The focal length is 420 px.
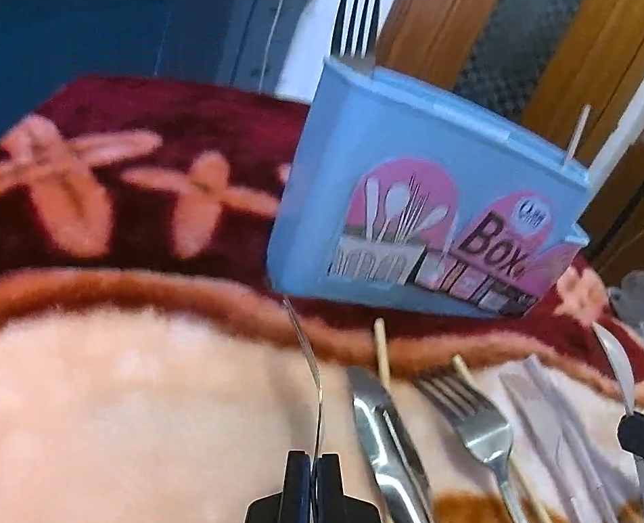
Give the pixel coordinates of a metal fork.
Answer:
[310,360]

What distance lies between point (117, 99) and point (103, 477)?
337mm

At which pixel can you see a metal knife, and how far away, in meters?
[387,461], 0.138 meters

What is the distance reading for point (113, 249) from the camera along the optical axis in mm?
192

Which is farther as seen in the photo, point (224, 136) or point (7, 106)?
point (7, 106)

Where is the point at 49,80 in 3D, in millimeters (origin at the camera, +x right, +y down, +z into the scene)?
(-433, -327, 535)

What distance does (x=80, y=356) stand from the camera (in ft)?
0.441

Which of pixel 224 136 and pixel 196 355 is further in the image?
pixel 224 136

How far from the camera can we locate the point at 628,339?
1.012 ft

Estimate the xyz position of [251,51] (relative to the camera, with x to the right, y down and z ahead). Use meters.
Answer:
(-0.209, -0.662, 1.171)

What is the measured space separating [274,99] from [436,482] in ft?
1.357

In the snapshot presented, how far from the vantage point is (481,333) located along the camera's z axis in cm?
23.1

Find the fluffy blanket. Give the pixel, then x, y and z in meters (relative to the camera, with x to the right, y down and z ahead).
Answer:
[56,434], at (-0.089, 0.052, 0.109)

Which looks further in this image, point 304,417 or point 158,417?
point 304,417

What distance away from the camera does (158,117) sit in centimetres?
31.9

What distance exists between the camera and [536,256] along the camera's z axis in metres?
0.223

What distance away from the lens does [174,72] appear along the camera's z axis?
0.876 m

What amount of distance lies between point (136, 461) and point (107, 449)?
1.1 centimetres

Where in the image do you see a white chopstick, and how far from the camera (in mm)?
[586, 467], 171 mm

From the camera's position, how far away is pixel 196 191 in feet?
0.803

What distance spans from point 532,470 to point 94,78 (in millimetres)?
492
